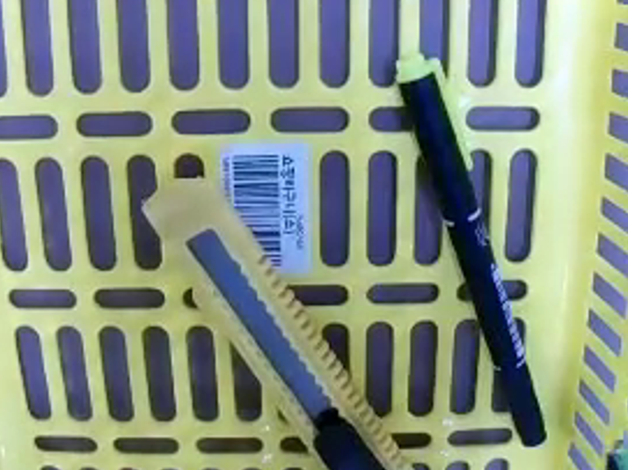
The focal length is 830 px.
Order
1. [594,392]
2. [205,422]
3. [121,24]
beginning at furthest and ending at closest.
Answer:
[205,422] > [594,392] > [121,24]

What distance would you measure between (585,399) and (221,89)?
0.15 meters

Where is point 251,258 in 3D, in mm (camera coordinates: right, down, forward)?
(-18, 7, 241)

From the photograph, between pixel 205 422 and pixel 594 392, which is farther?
pixel 205 422

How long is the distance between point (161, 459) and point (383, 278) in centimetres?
9.8

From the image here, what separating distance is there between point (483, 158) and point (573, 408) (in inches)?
3.47

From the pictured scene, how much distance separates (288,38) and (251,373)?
0.345 feet

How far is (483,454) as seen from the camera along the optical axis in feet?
0.91

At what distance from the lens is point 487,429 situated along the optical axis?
273mm

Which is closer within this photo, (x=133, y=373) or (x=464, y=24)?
(x=464, y=24)

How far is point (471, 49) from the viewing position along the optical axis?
0.23m

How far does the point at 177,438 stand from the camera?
0.27 m

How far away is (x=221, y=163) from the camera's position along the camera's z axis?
0.24 meters

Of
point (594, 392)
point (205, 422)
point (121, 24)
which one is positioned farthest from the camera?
point (205, 422)

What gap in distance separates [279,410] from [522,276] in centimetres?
8.9

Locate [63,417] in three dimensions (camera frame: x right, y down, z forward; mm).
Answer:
(-84, 60, 265)

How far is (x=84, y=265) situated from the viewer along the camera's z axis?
247 mm

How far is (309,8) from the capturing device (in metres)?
0.22

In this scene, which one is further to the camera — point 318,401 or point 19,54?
point 318,401

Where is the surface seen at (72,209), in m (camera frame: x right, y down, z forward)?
(-0.071, -0.008, 0.241)

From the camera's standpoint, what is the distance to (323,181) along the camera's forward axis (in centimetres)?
24.1

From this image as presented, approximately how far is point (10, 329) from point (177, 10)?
0.373ft

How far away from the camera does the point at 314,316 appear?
0.26 meters
